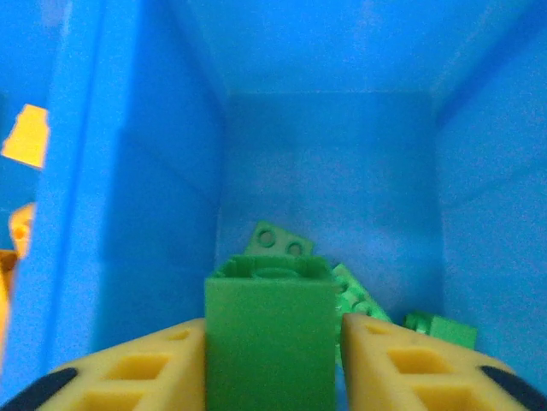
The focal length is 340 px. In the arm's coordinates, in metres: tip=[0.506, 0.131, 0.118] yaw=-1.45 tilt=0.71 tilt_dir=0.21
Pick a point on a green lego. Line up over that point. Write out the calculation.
Green lego: pixel (270, 317)
Going straight down, the gripper lands at: (278, 332)
Offset right in the image ≈ 0.000 m
Offset up in the image ≈ 0.005 m
Image right, in the arm's axes = (cos(yaw), sin(yaw)) = (cos(-1.45), sin(-1.45)) = (0.121, -0.993)
Image up, in the arm's axes = (-sin(yaw), cos(yaw)) = (0.993, 0.121)
Move = offset right × image right + offset up × image up = 0.000 × (0.121, -0.993) + 0.005 × (0.993, 0.121) = (0.005, 0.001) m
Goal = tip + move = (0.506, 0.131) + (0.005, 0.001) = (0.511, 0.132) m
Distance to move = √(0.005² + 0.001²) = 0.005 m
Lined up before moving (within 0.02 m)? 0.005 < 0.02, so yes
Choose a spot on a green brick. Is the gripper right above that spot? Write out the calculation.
Green brick: pixel (270, 240)
Going straight down, the gripper lands at: (278, 332)
Offset right in the image ≈ -0.009 m
Offset up in the image ≈ 0.038 m
Image right, in the arm's axes = (cos(yaw), sin(yaw)) = (cos(-1.45), sin(-1.45)) = (0.121, -0.993)
Image up, in the arm's axes = (-sin(yaw), cos(yaw)) = (0.993, 0.121)
Move = offset right × image right + offset up × image up = -0.009 × (0.121, -0.993) + 0.038 × (0.993, 0.121) = (0.037, 0.014) m
Goal = tip + move = (0.506, 0.131) + (0.037, 0.014) = (0.543, 0.145) m
Distance to move = √(0.037² + 0.014²) = 0.040 m
Lined up (within 0.02 m)? 0.040 ≥ 0.02, so no
